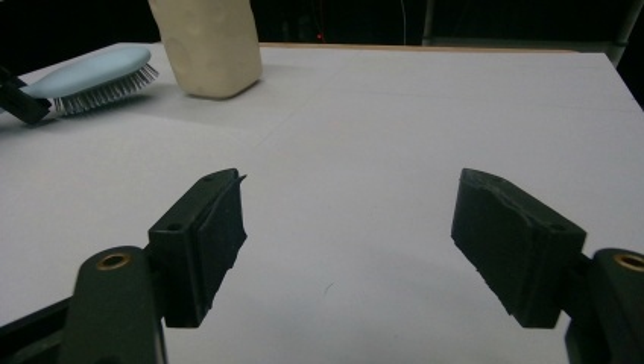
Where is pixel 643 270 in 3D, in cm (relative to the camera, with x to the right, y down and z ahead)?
(5.9, 1.6, 6.1)

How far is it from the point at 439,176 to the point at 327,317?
4.84 inches

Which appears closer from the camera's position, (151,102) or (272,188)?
(272,188)

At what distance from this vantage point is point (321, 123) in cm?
29.5

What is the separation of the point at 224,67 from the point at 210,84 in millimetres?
24

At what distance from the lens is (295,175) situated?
23.4cm

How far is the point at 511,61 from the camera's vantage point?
1.248 feet

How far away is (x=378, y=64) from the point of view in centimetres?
41.1

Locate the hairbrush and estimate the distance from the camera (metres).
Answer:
(94, 73), 0.337 metres

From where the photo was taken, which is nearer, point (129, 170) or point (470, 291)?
point (470, 291)

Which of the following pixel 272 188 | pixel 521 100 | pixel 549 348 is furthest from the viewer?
pixel 521 100

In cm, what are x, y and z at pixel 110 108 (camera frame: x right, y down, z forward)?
(-24.1, -8.4, 37.4)

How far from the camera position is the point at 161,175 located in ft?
0.818

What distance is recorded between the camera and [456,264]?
162 mm

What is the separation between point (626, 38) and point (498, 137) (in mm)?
1543

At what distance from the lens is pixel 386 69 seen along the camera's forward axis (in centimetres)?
39.5

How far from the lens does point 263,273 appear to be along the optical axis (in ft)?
0.550

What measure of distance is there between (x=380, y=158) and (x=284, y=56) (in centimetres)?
30.4
